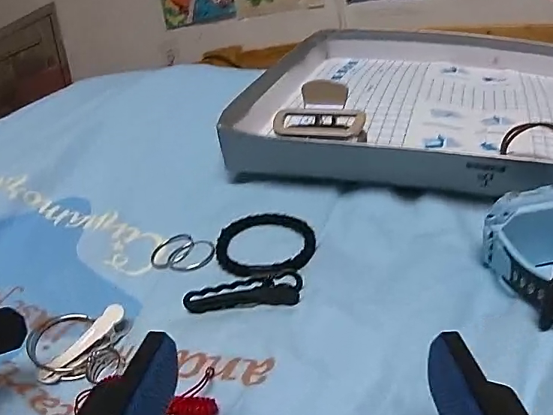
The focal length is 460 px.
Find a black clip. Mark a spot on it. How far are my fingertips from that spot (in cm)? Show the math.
Where the fingertips would meet: pixel (302, 350), depth ~ 12.9 cm
Black clip: pixel (247, 293), depth ~ 21.4 cm
Ahead = object depth - fingertip depth = 21.4 - 12.9 = 8.5 cm
Right of the fingertips ~ -2.5 cm
Down from the fingertips ~ -0.4 cm
Total distance = sqrt(ahead**2 + right**2 + down**2) = sqrt(8.5**2 + (-2.5)**2 + (-0.4)**2) = 8.9 cm
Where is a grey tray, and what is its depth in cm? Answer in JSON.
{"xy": [250, 154], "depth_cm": 31.5}
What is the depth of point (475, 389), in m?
0.088
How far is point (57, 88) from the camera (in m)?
1.554
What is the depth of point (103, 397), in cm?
8.4
